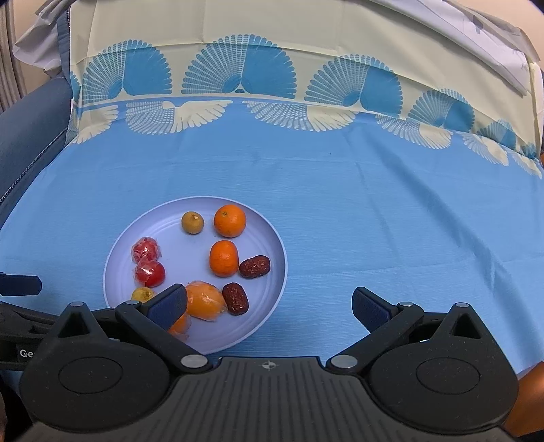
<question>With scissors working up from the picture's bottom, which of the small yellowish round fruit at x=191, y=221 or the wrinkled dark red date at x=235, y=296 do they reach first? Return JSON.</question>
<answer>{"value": "the wrinkled dark red date"}</answer>
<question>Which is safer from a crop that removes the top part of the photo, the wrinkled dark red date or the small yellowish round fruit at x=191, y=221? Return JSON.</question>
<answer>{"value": "the wrinkled dark red date"}</answer>
